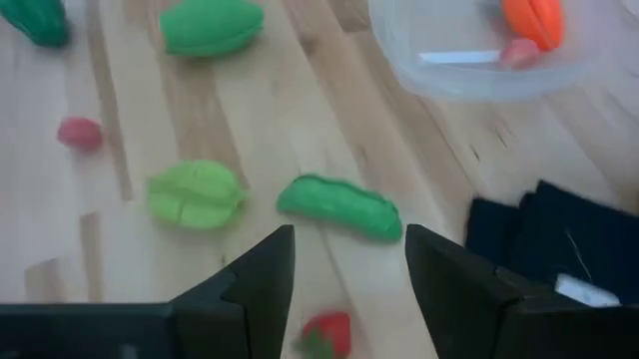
What is the forward (approach-axis) distance from the jaw tips to the strawberry at (x=324, y=335)?
A. 0.085 meters B. 0.053 meters
-> B.
Lateral offset, tool tip to the strawberry at (x=324, y=335)?
-> 0.008 meters to the left
